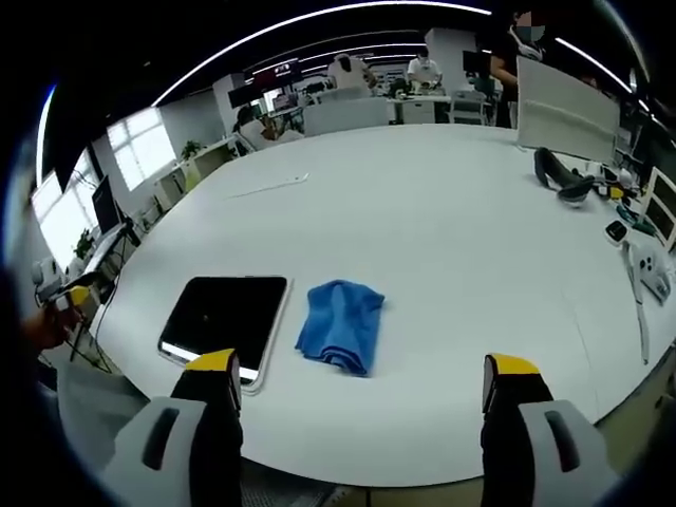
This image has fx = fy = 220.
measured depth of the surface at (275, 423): 0.162 meters
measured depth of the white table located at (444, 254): 0.282 meters
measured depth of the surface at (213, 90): 3.647 meters
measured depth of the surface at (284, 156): 0.823 meters
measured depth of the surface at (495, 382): 0.076 meters
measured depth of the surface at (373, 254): 0.308 meters
